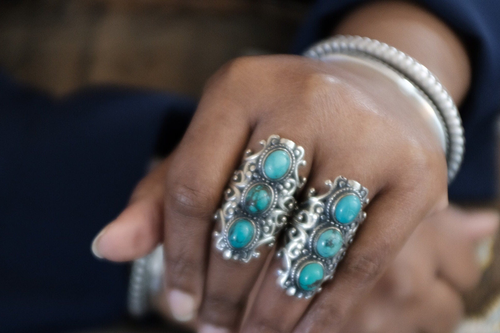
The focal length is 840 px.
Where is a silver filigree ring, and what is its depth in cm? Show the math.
Location: (259, 199)
Endpoints: (229, 258), (288, 141)
Span in the image = √((288 - 229)² + (258 - 141)²) = 131 px
True span ≈ 4.1 cm
Depth = focal length × true span / span in the image = 840 × 4.1 / 131 = 26.3 cm
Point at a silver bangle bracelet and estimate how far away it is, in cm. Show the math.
Location: (414, 78)
Endpoints: (337, 35), (464, 136)
Span in the image = √((464 - 337)² + (136 - 35)²) = 162 px
True span ≈ 5.8 cm
Depth = focal length × true span / span in the image = 840 × 5.8 / 162 = 30.1 cm
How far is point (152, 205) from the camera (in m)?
0.280
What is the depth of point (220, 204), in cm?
26.4
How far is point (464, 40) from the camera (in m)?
0.334
